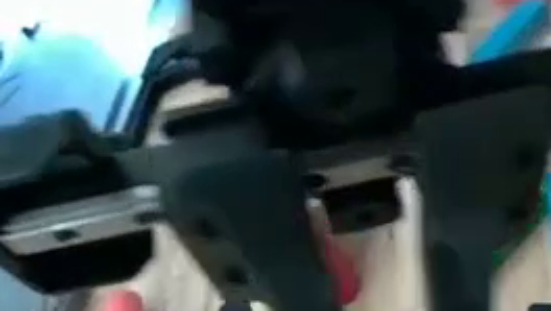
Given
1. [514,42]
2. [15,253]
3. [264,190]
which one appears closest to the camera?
[264,190]

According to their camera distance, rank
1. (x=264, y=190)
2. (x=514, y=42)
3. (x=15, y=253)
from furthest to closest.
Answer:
(x=514, y=42)
(x=15, y=253)
(x=264, y=190)

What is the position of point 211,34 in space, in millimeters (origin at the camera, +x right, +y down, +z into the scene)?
(-13, -26, 151)

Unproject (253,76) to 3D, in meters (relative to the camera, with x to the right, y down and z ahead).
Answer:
(-0.004, -0.017, 0.153)

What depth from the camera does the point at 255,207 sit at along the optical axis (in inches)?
5.37

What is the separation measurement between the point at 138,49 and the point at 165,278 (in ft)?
10.00

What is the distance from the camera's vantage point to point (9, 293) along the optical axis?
2.49 meters

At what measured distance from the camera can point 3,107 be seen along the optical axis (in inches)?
158.19

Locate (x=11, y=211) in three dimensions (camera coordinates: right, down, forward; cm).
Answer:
(-5.9, 1.3, 15.6)

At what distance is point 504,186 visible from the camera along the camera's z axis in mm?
135

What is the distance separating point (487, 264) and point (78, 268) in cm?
11.1

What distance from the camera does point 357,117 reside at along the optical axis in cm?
15.1

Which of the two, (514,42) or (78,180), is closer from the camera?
(78,180)

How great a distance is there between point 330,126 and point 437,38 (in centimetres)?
3.1

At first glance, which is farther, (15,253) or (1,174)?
(15,253)

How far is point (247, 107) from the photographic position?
15.1 cm

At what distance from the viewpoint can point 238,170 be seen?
0.449 feet

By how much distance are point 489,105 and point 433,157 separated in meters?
0.02

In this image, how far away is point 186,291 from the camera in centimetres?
55.0

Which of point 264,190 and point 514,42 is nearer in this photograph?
point 264,190

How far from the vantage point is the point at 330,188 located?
0.17 m

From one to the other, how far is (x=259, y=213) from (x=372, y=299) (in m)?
0.32

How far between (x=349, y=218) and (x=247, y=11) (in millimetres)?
63
